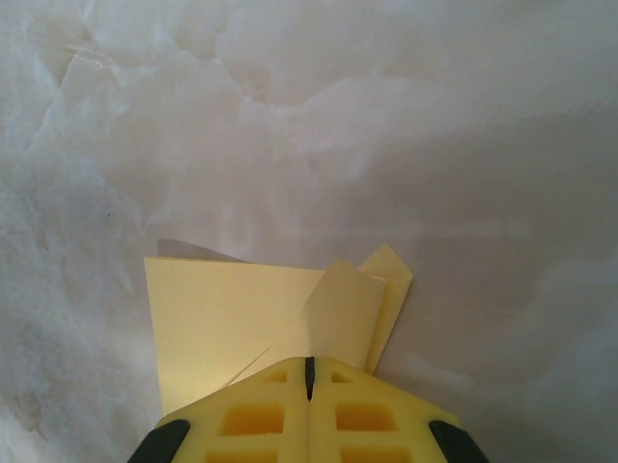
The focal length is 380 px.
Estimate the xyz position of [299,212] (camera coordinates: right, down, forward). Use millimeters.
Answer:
(-2, -6, 93)

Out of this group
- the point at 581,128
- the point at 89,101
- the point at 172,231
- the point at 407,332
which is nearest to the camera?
the point at 581,128

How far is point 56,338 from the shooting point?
7.24 inches

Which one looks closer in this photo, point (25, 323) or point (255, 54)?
point (255, 54)

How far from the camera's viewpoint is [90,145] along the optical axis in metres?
0.146

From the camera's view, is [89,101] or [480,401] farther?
[89,101]

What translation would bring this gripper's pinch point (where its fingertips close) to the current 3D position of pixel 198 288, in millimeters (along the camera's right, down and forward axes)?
(-35, -19, 24)

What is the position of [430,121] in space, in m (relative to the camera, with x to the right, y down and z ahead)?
(0.023, -0.022, 0.073)

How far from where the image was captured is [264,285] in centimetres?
10.2

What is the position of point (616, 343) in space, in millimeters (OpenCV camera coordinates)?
(50, 18, 61)

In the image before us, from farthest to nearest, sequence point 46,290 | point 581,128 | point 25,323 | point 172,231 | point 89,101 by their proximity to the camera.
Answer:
point 25,323 > point 46,290 > point 89,101 > point 172,231 > point 581,128

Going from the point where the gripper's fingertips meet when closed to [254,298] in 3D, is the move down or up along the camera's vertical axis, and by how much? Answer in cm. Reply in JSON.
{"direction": "up", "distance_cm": 1.8}

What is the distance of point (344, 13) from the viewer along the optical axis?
81mm

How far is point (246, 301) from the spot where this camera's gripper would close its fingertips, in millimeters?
28

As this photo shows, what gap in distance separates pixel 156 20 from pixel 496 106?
10.3cm

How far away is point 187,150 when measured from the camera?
114 millimetres

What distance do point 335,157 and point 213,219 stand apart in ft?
0.144

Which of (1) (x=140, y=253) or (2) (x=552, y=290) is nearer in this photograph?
(2) (x=552, y=290)

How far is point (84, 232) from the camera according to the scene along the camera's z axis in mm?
156

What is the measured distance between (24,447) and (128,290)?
0.171m

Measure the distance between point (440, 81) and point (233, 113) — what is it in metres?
0.055

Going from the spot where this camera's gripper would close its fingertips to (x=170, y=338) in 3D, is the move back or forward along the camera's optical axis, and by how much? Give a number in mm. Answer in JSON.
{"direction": "forward", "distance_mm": 36}

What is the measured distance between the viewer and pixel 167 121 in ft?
0.386

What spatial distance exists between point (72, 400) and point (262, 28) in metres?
0.188

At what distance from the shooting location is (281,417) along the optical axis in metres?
0.068

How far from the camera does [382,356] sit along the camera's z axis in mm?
85
